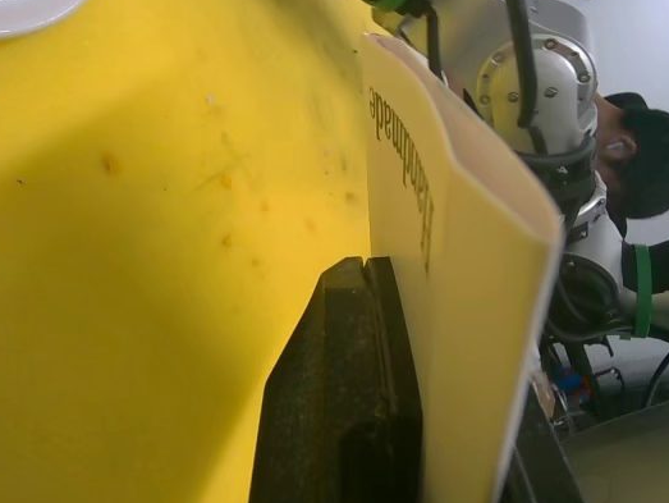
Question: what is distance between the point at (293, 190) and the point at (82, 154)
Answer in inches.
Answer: Somewhere around 3.7 in.

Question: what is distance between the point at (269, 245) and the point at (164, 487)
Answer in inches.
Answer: Somewhere around 3.4 in.

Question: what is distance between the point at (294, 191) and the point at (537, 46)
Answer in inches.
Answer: Somewhere around 5.1 in.

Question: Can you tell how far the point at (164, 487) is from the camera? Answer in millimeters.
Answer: Somewhere near 118 mm.

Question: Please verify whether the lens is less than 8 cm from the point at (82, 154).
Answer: nope

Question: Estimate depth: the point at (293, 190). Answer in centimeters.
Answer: Approximately 20.6 cm.

